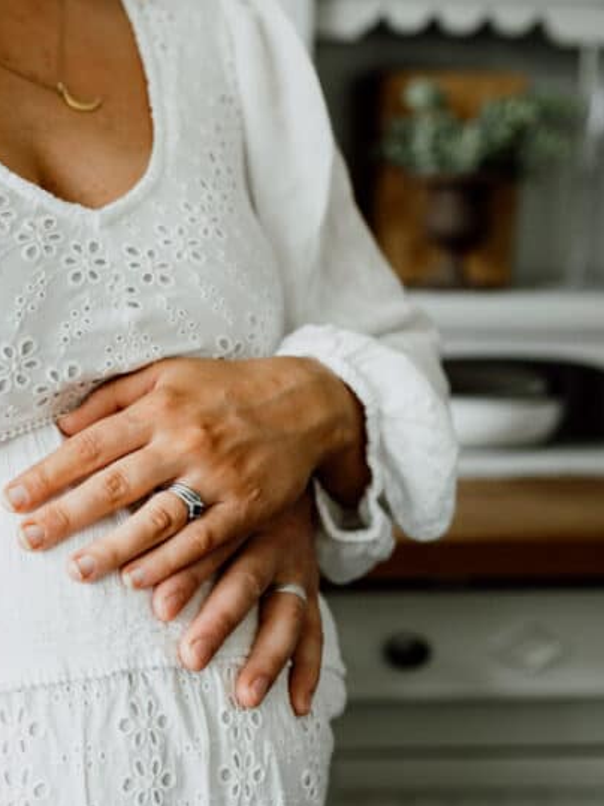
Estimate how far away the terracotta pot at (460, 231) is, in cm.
173.6
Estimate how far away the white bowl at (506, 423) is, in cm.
162.0
